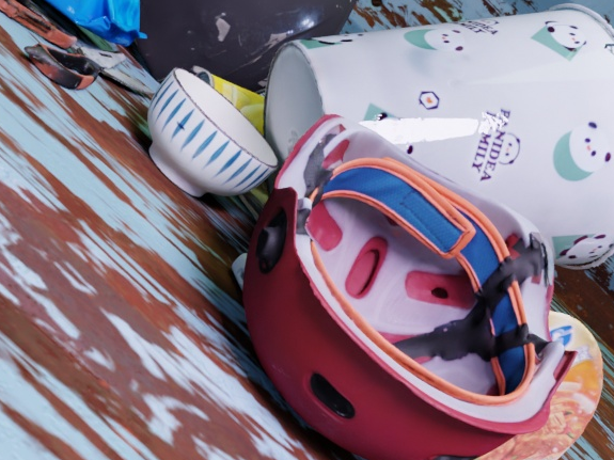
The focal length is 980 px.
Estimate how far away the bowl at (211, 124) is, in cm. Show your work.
Endpoints: (160, 83), (260, 183)
Actual size ≈ 11.5 cm
Apparent size = √((260 − 160)² + (183 − 83)²) = 141 px
Distance = focal length × actual size ÷ apparent size = 980 × 11.5 ÷ 141 = 79.9 cm
